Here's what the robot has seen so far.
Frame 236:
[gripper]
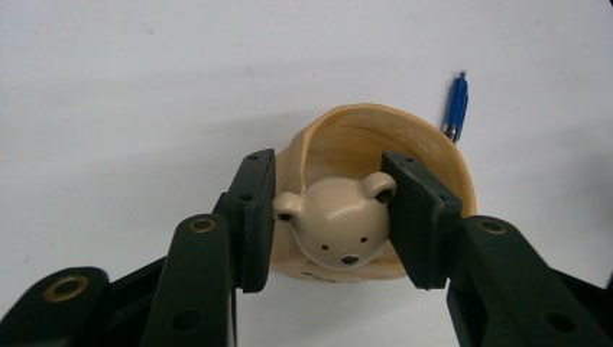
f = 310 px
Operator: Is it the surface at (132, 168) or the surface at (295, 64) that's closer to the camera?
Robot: the surface at (132, 168)
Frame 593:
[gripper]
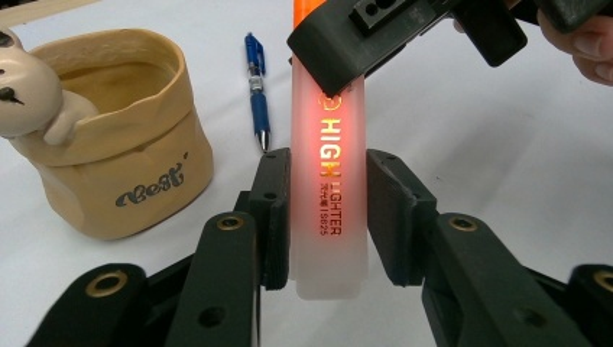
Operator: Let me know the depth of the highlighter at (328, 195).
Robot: Roughly 9 cm from the viewpoint.
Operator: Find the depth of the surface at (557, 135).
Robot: Looks like 24 cm.
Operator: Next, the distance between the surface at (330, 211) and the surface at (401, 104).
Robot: Looks like 19 cm.
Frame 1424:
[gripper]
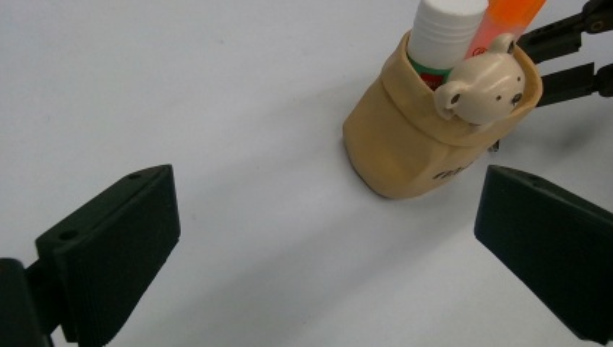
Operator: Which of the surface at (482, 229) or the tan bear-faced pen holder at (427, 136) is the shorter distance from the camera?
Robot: The surface at (482, 229), it seems.
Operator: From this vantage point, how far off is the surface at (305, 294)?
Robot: Depth: 16 cm.
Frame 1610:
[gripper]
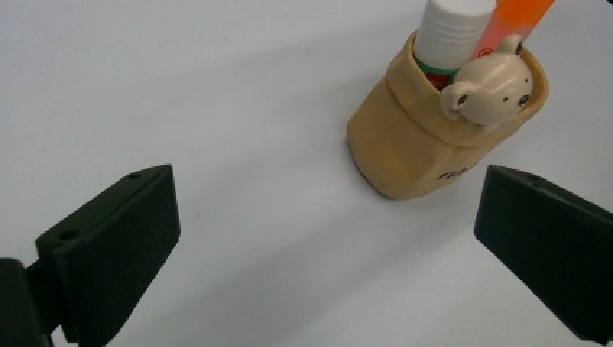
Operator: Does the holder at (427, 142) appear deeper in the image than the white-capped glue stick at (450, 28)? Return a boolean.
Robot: true
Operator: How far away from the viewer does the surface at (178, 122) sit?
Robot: Estimated at 19 cm.
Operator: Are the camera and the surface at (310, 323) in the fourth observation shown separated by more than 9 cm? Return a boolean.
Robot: true
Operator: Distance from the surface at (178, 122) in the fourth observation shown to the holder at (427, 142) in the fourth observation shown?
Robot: About 14 cm, straight-line.
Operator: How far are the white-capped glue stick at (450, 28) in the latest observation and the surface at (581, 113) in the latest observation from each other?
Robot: That's roughly 25 cm.
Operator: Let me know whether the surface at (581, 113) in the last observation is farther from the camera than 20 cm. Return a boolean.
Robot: true
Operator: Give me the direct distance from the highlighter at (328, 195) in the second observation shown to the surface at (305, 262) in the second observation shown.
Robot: Around 2 cm.
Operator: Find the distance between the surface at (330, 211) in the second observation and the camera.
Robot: Maybe 9 cm.
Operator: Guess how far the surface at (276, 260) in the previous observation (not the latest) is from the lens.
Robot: Maybe 17 cm.
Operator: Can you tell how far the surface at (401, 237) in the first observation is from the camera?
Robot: Roughly 9 cm from the viewpoint.
